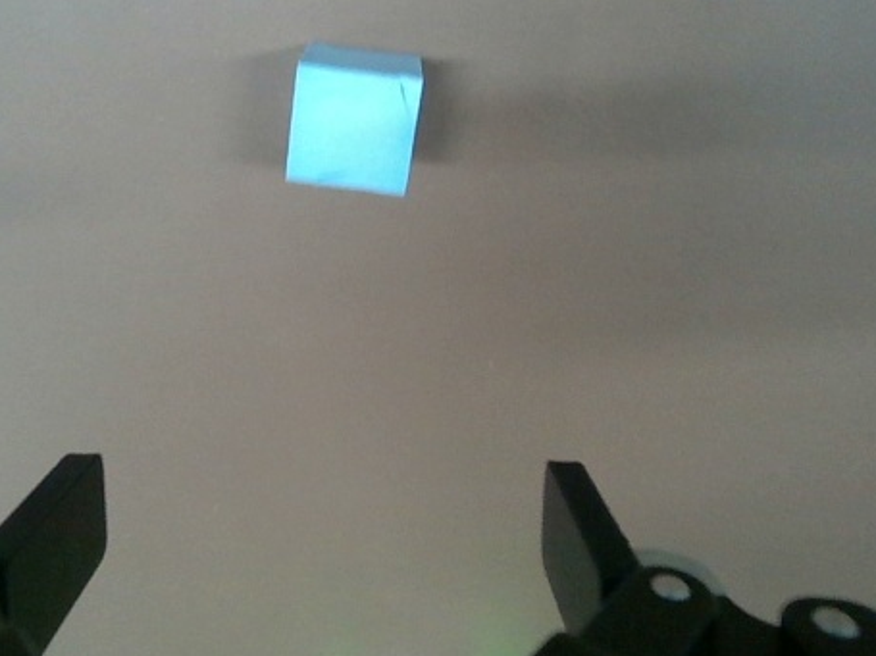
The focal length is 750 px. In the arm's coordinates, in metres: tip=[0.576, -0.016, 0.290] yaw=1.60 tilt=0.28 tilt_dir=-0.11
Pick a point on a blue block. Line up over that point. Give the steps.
Blue block: pixel (355, 97)
Going straight down, the gripper lands at: (367, 180)
Error right in the image: about -0.005 m
Error up in the image: about 0.043 m
Image right, in the arm's axes = (cos(yaw), sin(yaw)) = (cos(1.60), sin(1.60)) = (-0.029, 1.000)
Image up, in the arm's axes = (-sin(yaw), cos(yaw)) = (-1.000, -0.029)
Move = error right * image right + error up * image up = -0.005 * (-0.029, 1.000) + 0.043 * (-1.000, -0.029) = (-0.043, -0.006) m
Goal = tip + move = (0.576, -0.016) + (-0.043, -0.006) = (0.533, -0.022) m
Distance to move = sqrt((-0.043)^2 + (-0.006)^2) = 0.043 m
Lined up before moving (within 0.02 m)? 0.043 >= 0.02, so no
